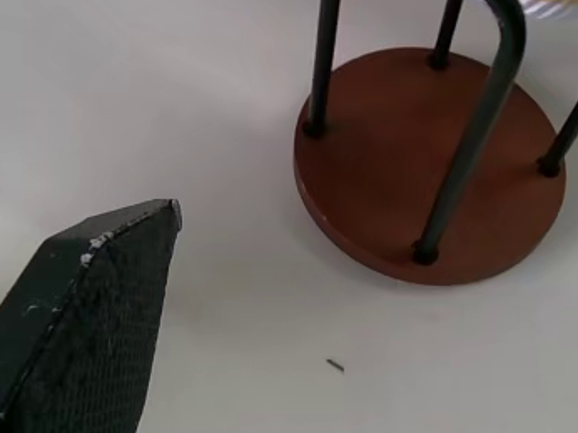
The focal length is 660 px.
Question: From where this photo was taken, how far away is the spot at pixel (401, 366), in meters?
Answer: 0.214 meters

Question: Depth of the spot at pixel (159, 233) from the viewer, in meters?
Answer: 0.096 meters

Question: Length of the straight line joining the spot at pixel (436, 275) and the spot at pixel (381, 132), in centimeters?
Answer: 6.0 centimeters

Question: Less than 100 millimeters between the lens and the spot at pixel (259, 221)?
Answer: no

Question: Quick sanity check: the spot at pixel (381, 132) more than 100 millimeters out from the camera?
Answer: yes

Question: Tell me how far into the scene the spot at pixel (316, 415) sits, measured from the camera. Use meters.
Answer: 0.206 meters

